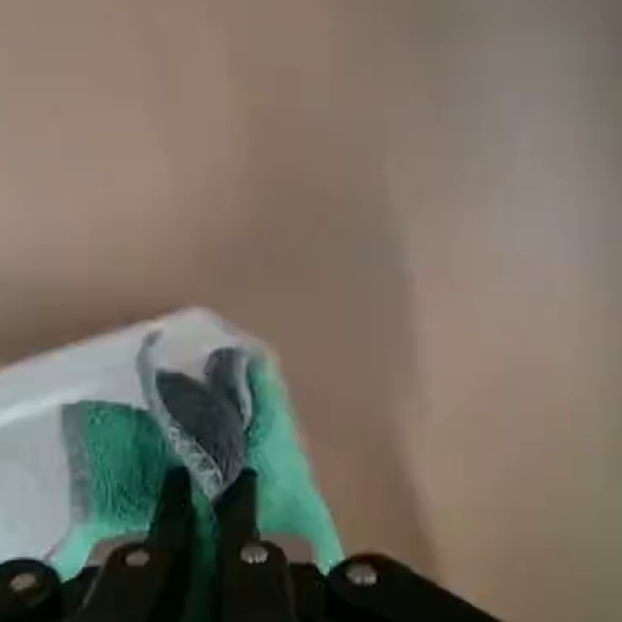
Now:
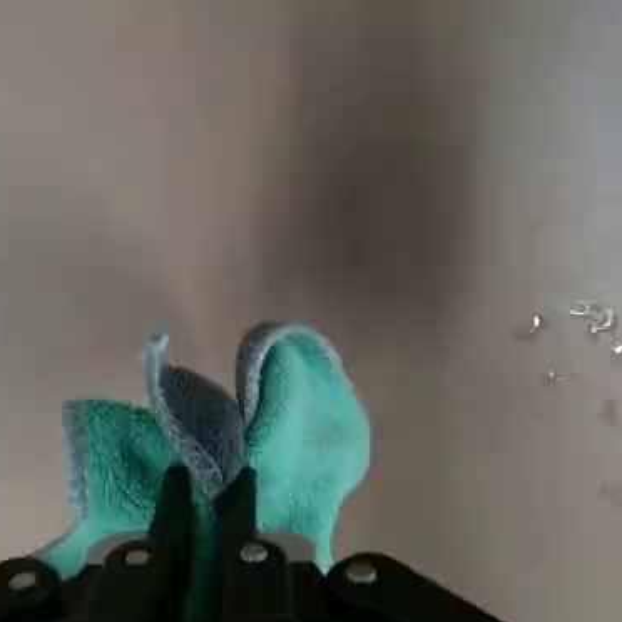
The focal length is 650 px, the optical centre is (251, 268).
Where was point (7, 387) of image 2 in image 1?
[376, 64]
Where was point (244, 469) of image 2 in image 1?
on the gripper
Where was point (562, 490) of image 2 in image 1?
out of view
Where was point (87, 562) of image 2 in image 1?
on the gripper
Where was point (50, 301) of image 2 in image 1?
out of view
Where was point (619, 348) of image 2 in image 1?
out of view
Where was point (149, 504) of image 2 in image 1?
moved
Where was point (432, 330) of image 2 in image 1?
out of view
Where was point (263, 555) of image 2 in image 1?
on the gripper
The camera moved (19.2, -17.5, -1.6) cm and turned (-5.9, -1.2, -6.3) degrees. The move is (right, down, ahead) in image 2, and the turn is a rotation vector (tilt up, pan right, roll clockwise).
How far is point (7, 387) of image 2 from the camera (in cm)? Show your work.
Same point in image 1: (376, 64)
Lens distortion: small
Corrected for the turn = (376, 64) rotated by (5.9, 1.2, 6.3) degrees = (422, 3)
Disparity in x = 422 − 7 = 415 px
Pixels from centre = 422 − 251 = 171 px
Depth = (focal length × move right − pixels from centre × move ahead) ÷ disparity = (650 × 19.2 − 171 × (-1.6)) ÷ 415 = (12480 − (-273.6)) ÷ 415 = 12753.6 ÷ 415 = 30.7 cm
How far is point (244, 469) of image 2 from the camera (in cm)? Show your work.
Same point in image 1: it moves with the camera, so can't triangulate
Depth ≈ 14.6 cm
